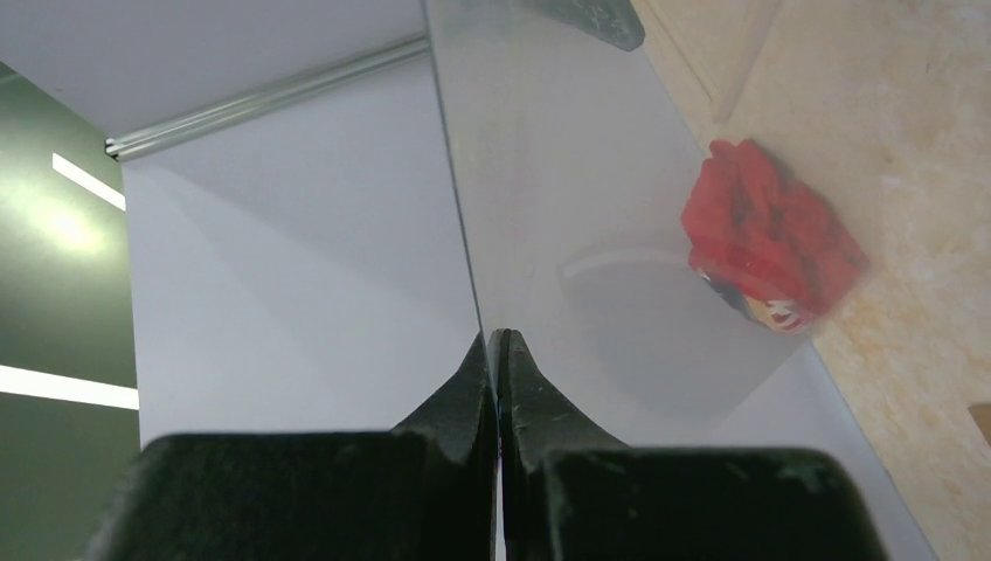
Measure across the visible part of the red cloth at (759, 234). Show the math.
Real size ≈ 23.7 cm
Endpoints: (697, 183), (838, 298)
Size in the image = √((838 − 697)² + (298 − 183)²) = 182 px
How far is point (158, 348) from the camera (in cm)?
78.7
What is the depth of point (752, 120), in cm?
61.3
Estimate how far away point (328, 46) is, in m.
0.87
